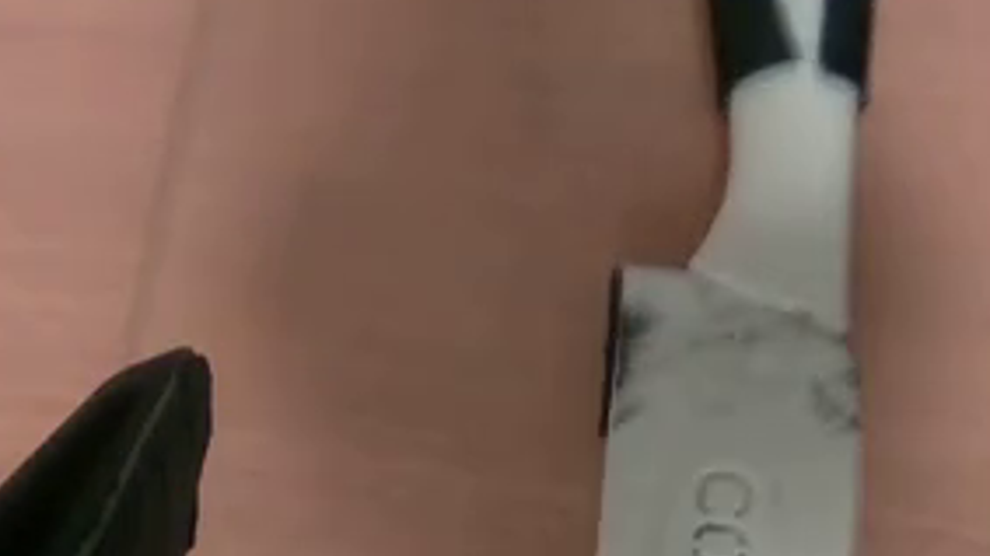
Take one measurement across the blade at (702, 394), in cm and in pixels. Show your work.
True span ≈ 4.5 cm
Endpoints: (614, 388), (858, 407)
Apparent span = √((858 − 614)² + (407 − 388)²) = 245 px
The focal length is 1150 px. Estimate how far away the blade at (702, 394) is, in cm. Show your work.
Distance from the camera = focal length × true span ÷ apparent span = 1150 × 4.5 ÷ 245 = 21.1 cm
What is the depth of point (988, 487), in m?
0.222
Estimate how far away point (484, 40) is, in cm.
25.0
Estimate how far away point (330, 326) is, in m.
0.233
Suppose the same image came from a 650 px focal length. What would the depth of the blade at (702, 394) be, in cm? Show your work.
Distance from the camera = focal length × true span ÷ apparent span = 650 × 4.5 ÷ 245 = 11.9 cm
